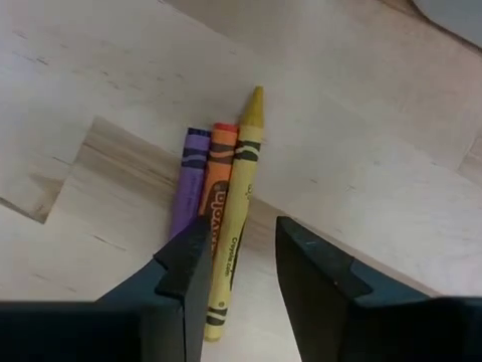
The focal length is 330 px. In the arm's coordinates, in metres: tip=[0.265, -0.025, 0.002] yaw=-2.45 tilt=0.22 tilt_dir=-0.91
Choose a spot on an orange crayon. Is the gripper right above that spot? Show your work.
Orange crayon: at (226, 131)
Spot straight below the gripper: (249, 229)
Error right in the image ~ -0.008 m
Error up in the image ~ 0.034 m
Image right, in the arm's axes = (cos(yaw), sin(yaw)) = (cos(-2.45), sin(-2.45)) = (-0.770, -0.638)
Image up, in the arm's axes = (-sin(yaw), cos(yaw)) = (0.638, -0.770)
Move = error right * image right + error up * image up = -0.008 * (-0.770, -0.638) + 0.034 * (0.638, -0.770) = (0.028, -0.021) m
Target = tip + move = (0.265, -0.025) + (0.028, -0.021) = (0.293, -0.046) m
Length of the move = sqrt(0.028**2 + (-0.021)**2) = 0.035 m
Lined up (within 0.02 m)? 0.035 >= 0.02, so no
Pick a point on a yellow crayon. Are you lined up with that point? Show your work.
Yellow crayon: at (251, 127)
Spot straight below the gripper: (249, 229)
Error right in the image ~ 0.001 m
Error up in the image ~ 0.036 m
Image right, in the arm's axes = (cos(yaw), sin(yaw)) = (cos(-2.45), sin(-2.45)) = (-0.770, -0.638)
Image up, in the arm's axes = (-sin(yaw), cos(yaw)) = (0.638, -0.770)
Move = error right * image right + error up * image up = 0.001 * (-0.770, -0.638) + 0.036 * (0.638, -0.770) = (0.022, -0.028) m
Target = tip + move = (0.265, -0.025) + (0.022, -0.028) = (0.287, -0.053) m
Length of the move = sqrt(0.022**2 + (-0.028)**2) = 0.036 m
Lined up (within 0.02 m)? 0.036 >= 0.02, so no
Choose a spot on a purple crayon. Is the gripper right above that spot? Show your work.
Purple crayon: at (197, 140)
Spot straight below the gripper: (249, 229)
Error right in the image ~ -0.017 m
Error up in the image ~ 0.031 m
Image right, in the arm's axes = (cos(yaw), sin(yaw)) = (cos(-2.45), sin(-2.45)) = (-0.770, -0.638)
Image up, in the arm's axes = (-sin(yaw), cos(yaw)) = (0.638, -0.770)
Move = error right * image right + error up * image up = -0.017 * (-0.770, -0.638) + 0.031 * (0.638, -0.770) = (0.033, -0.013) m
Target = tip + move = (0.265, -0.025) + (0.033, -0.013) = (0.298, -0.038) m
Length of the move = sqrt(0.033**2 + (-0.013)**2) = 0.035 m
Lined up (within 0.02 m)? 0.035 >= 0.02, so no
